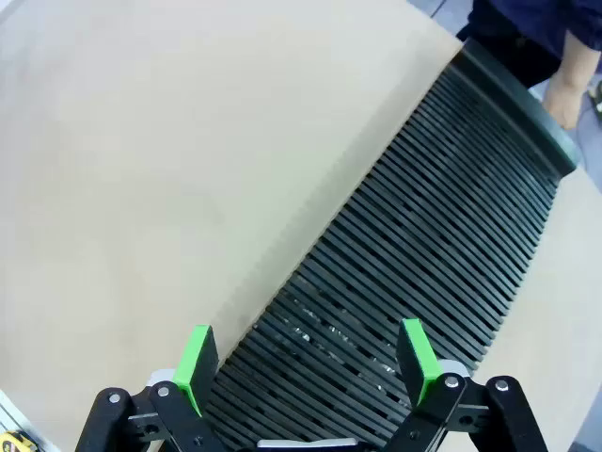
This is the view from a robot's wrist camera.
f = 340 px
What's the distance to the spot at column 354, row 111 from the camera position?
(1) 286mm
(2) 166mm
1
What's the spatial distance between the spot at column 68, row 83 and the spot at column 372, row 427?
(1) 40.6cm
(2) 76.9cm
1
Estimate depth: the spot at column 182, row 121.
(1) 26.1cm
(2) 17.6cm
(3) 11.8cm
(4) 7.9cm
1
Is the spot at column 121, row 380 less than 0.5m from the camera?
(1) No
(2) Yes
2
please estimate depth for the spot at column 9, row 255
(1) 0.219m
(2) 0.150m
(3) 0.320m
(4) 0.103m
1
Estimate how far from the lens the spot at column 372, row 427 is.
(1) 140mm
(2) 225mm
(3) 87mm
2
